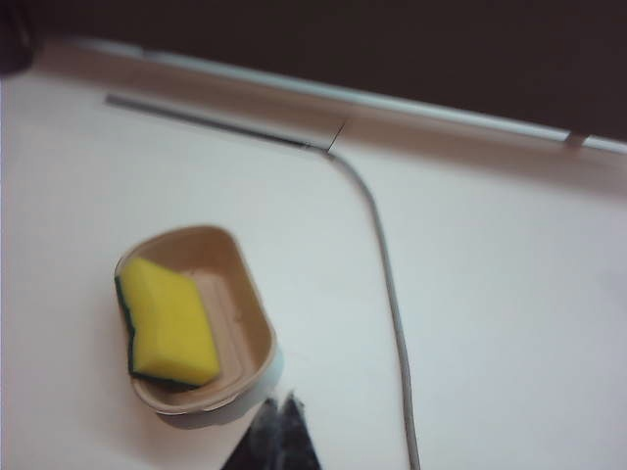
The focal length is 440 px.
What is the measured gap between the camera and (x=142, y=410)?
0.375 m

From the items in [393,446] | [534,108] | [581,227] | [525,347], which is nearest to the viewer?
[393,446]

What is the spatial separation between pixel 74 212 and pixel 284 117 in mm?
313

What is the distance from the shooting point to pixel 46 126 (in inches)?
26.29

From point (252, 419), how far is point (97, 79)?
65.5cm

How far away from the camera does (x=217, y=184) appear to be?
571mm

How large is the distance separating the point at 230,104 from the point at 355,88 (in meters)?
0.195

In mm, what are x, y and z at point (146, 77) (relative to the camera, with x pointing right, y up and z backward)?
(-293, 265, -761)

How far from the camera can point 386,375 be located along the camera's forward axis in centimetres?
39.1

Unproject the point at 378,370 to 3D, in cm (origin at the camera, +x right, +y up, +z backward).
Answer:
(5.3, -12.1, -39.4)

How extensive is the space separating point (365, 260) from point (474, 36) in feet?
0.997

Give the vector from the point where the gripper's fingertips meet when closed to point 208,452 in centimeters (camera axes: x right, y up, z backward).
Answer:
(-7.8, -13.5, -25.5)

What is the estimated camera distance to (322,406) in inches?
14.70

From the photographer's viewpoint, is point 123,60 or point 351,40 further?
point 123,60

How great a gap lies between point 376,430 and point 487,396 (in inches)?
3.88

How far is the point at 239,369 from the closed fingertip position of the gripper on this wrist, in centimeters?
31.3

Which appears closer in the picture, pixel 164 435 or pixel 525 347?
pixel 164 435

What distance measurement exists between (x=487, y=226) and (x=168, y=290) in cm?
34.9

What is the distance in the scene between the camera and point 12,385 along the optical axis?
39.3 cm

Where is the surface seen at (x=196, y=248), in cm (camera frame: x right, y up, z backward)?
(-12.5, -1.5, -45.5)

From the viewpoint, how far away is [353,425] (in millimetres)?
362

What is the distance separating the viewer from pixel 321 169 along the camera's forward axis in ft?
1.923

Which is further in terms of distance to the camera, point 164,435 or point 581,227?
point 581,227

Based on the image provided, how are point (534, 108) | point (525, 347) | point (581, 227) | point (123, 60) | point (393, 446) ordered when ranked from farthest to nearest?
point (123, 60) → point (534, 108) → point (581, 227) → point (525, 347) → point (393, 446)

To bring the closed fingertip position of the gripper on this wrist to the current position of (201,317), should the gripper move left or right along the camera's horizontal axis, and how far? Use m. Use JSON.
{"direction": "left", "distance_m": 0.097}

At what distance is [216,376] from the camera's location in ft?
1.247

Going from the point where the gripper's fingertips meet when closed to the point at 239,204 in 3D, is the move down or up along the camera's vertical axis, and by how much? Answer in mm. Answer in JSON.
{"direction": "up", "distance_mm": 73}
